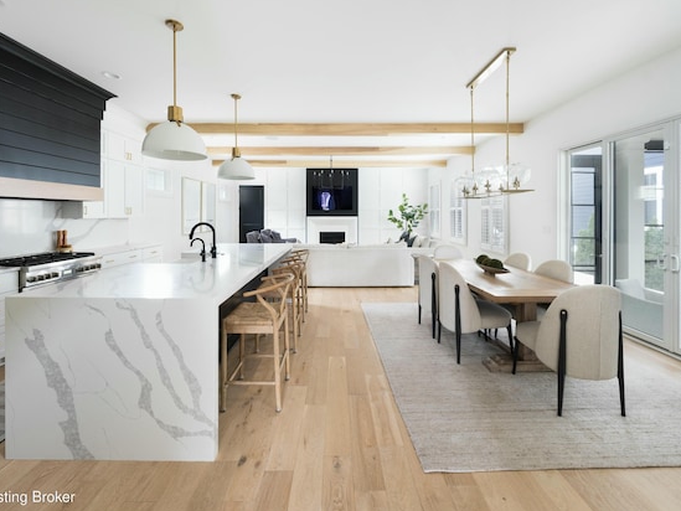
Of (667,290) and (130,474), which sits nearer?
(130,474)

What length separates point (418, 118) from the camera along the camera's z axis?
5568 millimetres

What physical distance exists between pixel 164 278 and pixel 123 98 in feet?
11.2

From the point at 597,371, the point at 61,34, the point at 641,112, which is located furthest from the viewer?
the point at 641,112

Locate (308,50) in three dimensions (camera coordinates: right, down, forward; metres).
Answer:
(-0.28, -1.78, 3.29)

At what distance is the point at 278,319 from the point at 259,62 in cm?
248

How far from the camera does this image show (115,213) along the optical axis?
488 centimetres

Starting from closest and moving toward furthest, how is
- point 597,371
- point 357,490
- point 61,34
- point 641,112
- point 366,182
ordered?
point 357,490 < point 597,371 < point 61,34 < point 641,112 < point 366,182

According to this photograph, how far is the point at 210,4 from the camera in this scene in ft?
8.44

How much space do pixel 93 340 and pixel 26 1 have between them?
244 cm

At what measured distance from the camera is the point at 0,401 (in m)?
2.45

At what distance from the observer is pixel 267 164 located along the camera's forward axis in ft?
31.8

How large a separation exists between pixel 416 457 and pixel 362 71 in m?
3.39

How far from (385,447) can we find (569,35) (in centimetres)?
333

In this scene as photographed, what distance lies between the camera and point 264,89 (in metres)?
4.27

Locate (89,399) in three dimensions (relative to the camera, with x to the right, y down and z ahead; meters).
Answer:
(-1.24, 0.71, 1.86)

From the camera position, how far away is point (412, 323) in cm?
445

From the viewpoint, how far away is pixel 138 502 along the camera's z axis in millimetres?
1585

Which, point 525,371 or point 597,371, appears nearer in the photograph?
point 597,371

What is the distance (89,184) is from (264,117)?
239 centimetres

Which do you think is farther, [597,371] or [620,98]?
[620,98]

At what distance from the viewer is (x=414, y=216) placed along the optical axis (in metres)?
10.7

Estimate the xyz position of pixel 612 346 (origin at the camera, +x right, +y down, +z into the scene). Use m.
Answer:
(1.58, 0.53, 2.25)
